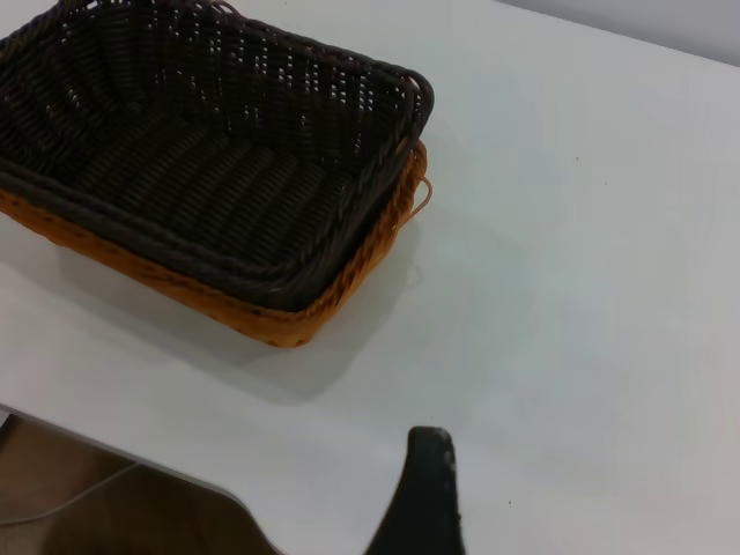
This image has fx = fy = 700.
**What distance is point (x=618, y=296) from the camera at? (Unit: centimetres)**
56 centimetres.

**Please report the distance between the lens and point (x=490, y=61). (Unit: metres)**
0.71 metres.

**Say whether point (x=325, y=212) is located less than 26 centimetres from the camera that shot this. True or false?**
False.

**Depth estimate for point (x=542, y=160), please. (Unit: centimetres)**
64 centimetres.

